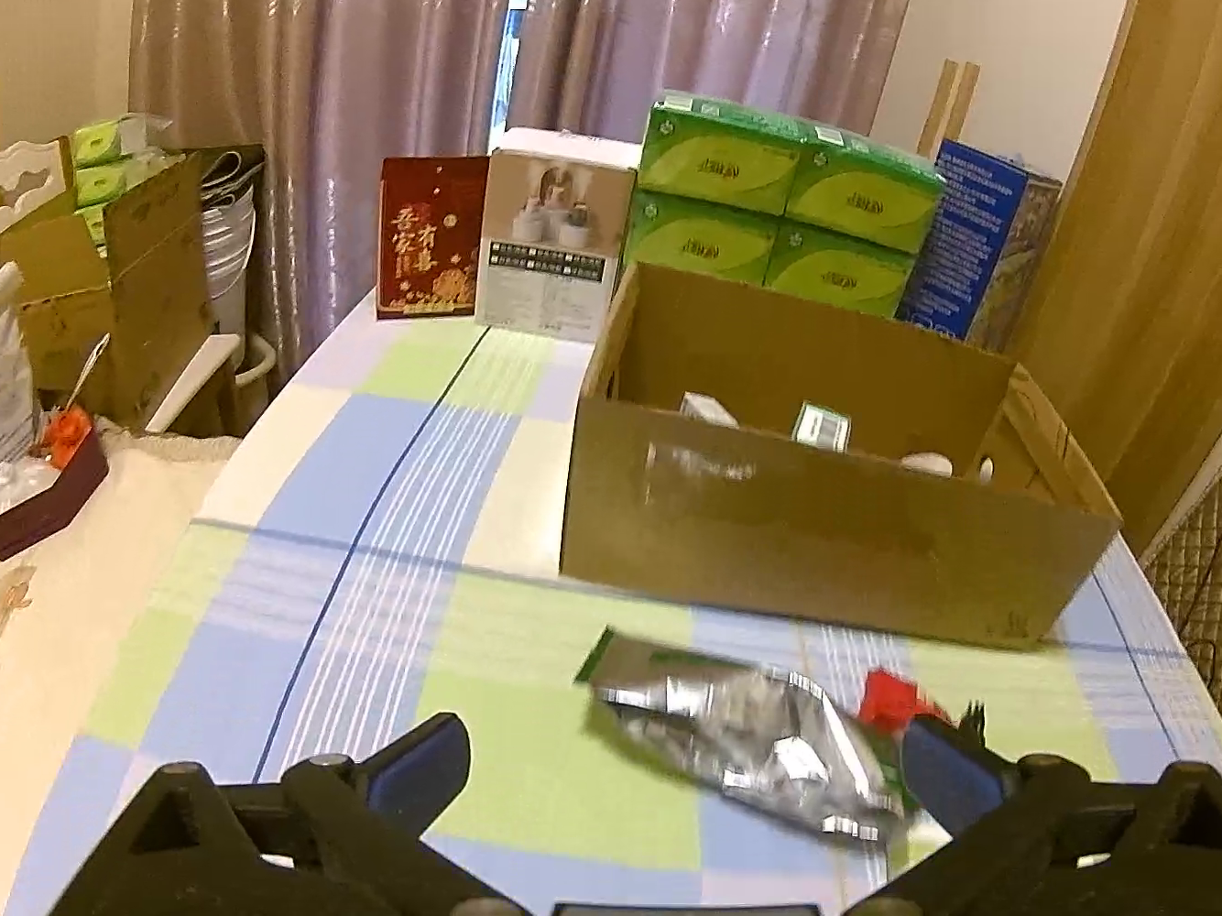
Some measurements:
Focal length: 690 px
For a close-range photo scan at the same distance, which of the silver foil pouch or the big cardboard box at pixel [682, 507] would take more shots to cover completely?
The big cardboard box

In a smallest-to-largest lineup, would putting the silver foil pouch after the big cardboard box at pixel [682, 507] be a mistake?
Yes

